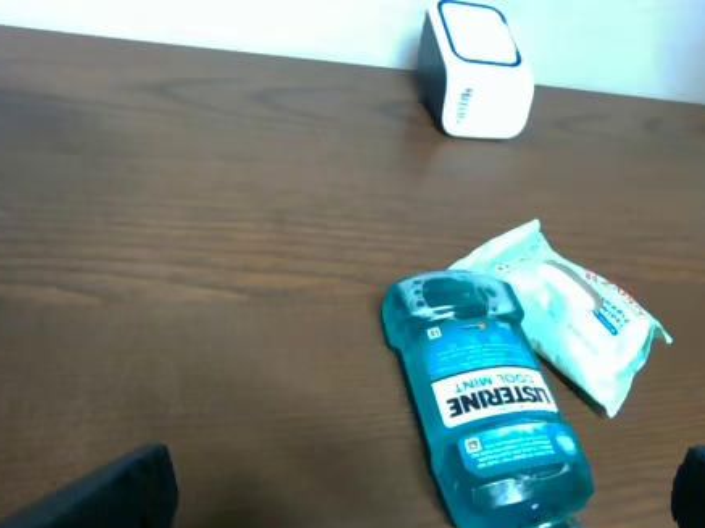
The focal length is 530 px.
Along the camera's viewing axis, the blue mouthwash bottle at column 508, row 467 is 211 mm out.
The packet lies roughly 213 mm from the fingertips.
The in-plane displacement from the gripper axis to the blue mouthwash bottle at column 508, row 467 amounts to 36 mm to the right and 84 mm down.
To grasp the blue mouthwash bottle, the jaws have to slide right.
